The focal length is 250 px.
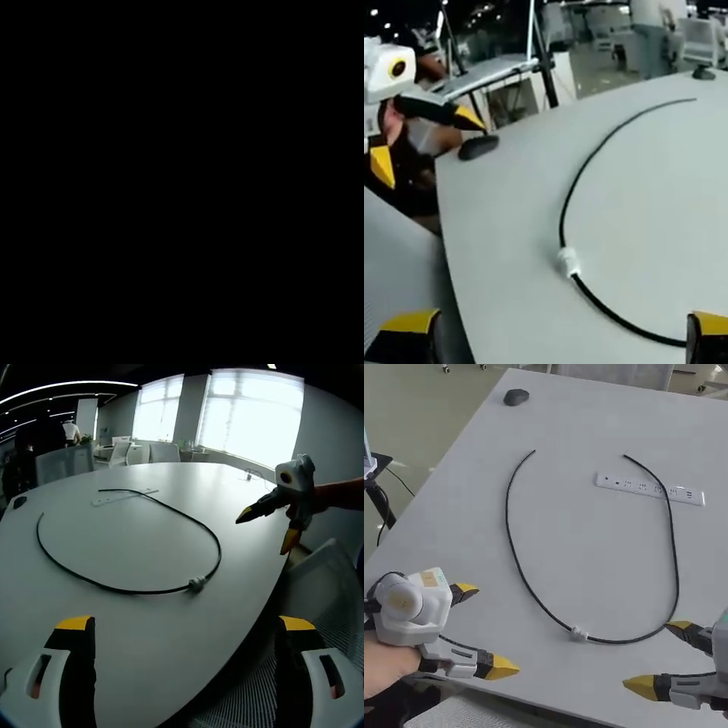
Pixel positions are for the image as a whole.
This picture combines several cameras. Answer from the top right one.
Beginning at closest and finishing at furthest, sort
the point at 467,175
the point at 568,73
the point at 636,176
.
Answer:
the point at 636,176 → the point at 467,175 → the point at 568,73

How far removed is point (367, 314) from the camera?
0.18m

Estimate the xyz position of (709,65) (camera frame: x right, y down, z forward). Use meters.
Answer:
(1.808, -1.340, 2.095)

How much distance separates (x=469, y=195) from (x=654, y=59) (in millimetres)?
3378

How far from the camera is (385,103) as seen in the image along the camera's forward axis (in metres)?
0.26

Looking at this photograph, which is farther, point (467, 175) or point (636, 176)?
point (467, 175)

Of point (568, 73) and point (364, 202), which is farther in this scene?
point (568, 73)

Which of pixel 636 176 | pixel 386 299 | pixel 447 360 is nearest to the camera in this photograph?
pixel 447 360

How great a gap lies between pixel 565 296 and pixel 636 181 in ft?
0.67

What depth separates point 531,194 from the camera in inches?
14.96

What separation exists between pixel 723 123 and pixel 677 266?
1.348ft

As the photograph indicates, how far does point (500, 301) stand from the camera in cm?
23.7

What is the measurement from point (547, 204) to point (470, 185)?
0.562 ft

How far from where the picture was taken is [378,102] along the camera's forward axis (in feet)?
0.80

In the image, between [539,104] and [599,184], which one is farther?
[539,104]

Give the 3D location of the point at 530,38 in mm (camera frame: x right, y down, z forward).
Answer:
(-44, -370, 561)

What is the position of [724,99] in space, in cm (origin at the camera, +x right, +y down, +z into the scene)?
(51.4, -24.9, 55.0)

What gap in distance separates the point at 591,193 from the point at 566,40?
484.5 centimetres

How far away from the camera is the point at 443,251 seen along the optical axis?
354 mm

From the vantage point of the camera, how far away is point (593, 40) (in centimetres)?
418.3

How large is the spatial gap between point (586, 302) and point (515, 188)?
0.767 ft

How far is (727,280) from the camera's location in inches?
7.30

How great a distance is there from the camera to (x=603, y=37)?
4.08 meters
